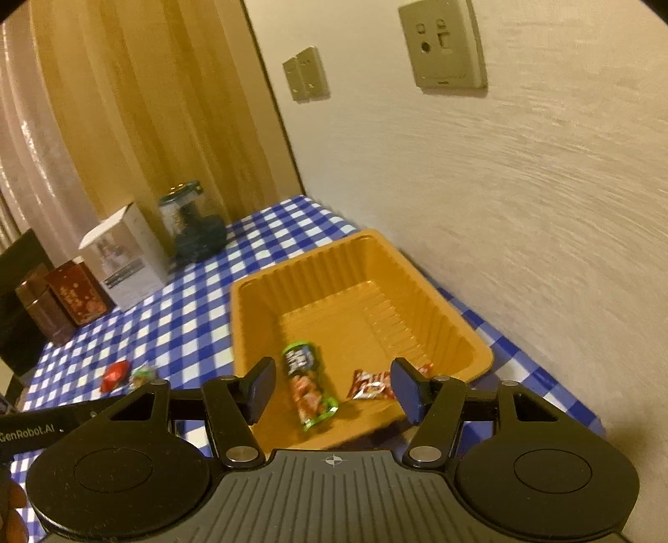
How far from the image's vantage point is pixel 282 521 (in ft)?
0.131

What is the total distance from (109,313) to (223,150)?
1.565 ft

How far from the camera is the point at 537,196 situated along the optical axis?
0.637 ft

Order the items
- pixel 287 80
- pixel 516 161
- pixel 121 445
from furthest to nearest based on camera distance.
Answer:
pixel 287 80, pixel 516 161, pixel 121 445

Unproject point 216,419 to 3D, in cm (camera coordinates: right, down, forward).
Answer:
(-2.9, 3.2, 6.9)

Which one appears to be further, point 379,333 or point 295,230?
point 295,230

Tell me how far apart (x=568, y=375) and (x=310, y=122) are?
0.568 meters

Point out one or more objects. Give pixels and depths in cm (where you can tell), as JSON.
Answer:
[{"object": "green-topped snack stick", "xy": [306, 384], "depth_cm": 29.1}, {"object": "red candy", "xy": [114, 374], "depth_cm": 40.6}, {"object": "clear green-printed packet", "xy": [143, 374]}, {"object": "dark green glass jar", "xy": [193, 228]}, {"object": "orange plastic tray", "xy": [442, 301], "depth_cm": 28.5}, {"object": "white box", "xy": [125, 261], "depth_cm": 54.7}]

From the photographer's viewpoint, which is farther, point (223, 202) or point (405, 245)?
point (223, 202)

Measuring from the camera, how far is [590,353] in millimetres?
192

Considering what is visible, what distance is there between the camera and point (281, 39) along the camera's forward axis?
44.5 cm

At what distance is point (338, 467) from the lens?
0.054 meters

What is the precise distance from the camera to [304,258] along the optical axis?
0.416 metres

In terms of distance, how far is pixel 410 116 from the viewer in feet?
0.939

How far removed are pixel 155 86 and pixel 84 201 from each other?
108.8 centimetres

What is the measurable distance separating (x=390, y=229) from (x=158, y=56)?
0.642 metres

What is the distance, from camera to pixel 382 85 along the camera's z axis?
0.295m

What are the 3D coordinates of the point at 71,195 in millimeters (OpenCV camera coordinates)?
(-1319, -473, 1119)
